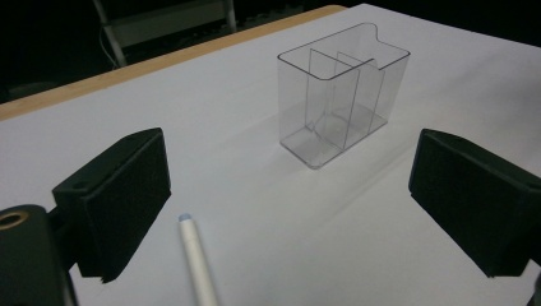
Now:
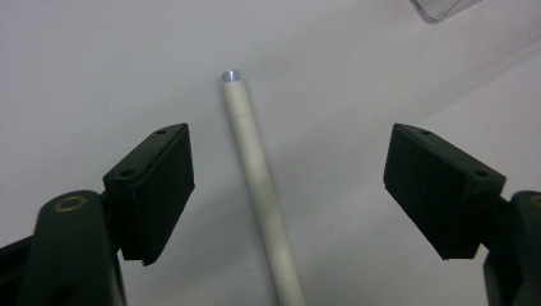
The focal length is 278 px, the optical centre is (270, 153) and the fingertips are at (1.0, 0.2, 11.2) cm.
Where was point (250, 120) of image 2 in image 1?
[196, 243]
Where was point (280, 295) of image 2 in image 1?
out of view
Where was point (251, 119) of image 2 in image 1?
[197, 242]
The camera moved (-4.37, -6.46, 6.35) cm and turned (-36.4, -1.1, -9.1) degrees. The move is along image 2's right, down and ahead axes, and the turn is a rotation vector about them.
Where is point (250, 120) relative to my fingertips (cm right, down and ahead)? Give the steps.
In image 1: (196, 243)
Lens distortion: small
With the camera's turn undone = (196, 243) rotated by (36.4, 1.1, 9.1) degrees = (202, 48)
Parallax in y = 48 - 120 = -72 px
Pixels from centre = 48 - 153 = -105 px
Depth = (focal length * move down - pixels from centre * move ahead) / parallax = (278 * (-6.46) - (-105) * 6.35) / (-72) = (-1795.88 - (-666.75)) / (-72) = -1129.13 / (-72) = 15.7 cm
Right of the camera = (x - centre x) * depth / focal length = (250 - 270) * 15.7 / 278 = -1.1 cm
Down from the camera = (y - centre y) * depth / focal length = (120 - 153) * 15.7 / 278 = -1.9 cm
From the fingertips = (right, down, depth) - fingertips = (-1.1, -1.9, 15.7) - (1.0, 0.2, 11.2) = (-2.1, -2.1, 4.5) cm
If I closed now, would that point be between the fingertips? no
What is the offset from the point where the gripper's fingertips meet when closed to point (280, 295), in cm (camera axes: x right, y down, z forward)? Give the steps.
In image 1: out of view, so can't triangulate
Estimated depth ≈ 14.6 cm
Right of the camera = (x - centre x) * depth / focal length = (280 - 270) * 14.6 / 278 = 0.5 cm
Down from the camera = (y - centre y) * depth / focal length = (295 - 153) * 14.6 / 278 = 7.5 cm
From the fingertips = (right, down, depth) - fingertips = (0.5, 7.5, 14.6) - (1.0, 0.2, 11.2) = (-0.5, 7.3, 3.4) cm
If I closed now, would that point be between the fingertips? no
